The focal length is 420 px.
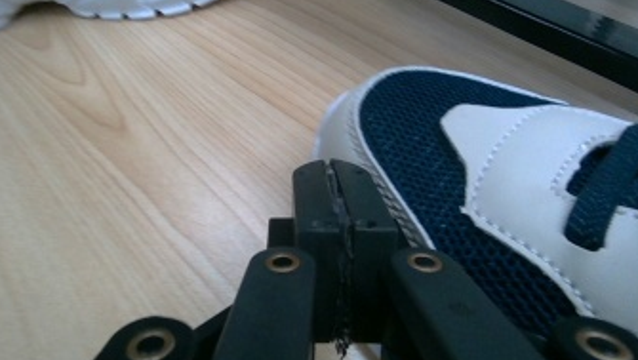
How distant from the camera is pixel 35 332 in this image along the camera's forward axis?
117 millimetres

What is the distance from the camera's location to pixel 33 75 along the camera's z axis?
0.612 feet

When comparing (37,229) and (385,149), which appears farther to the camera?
(37,229)

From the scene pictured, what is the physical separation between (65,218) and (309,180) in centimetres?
9.9

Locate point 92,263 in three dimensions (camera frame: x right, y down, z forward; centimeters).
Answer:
(-7.5, 2.8, 13.1)

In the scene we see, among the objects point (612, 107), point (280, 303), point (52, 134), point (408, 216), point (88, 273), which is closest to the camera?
point (280, 303)

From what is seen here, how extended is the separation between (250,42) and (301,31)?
0.093ft

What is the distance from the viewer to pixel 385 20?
0.742ft

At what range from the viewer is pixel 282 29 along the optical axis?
217 mm

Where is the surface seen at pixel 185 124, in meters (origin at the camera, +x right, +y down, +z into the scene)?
(-0.057, -0.023, 0.171)

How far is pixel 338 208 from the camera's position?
0.085m

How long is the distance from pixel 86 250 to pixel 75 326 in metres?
0.026

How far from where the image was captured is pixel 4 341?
0.378 feet

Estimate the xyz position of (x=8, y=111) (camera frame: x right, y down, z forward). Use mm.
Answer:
(-137, -30, 171)

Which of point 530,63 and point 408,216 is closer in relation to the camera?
point 408,216

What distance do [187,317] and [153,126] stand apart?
8.5cm

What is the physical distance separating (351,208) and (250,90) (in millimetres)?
121

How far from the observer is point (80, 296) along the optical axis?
0.409ft

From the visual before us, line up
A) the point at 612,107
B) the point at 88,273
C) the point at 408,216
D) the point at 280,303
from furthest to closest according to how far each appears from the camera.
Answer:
the point at 612,107, the point at 88,273, the point at 408,216, the point at 280,303

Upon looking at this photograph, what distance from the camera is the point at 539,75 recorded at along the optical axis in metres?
0.202

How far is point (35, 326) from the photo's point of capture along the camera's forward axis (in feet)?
0.388

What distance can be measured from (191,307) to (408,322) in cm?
8.3
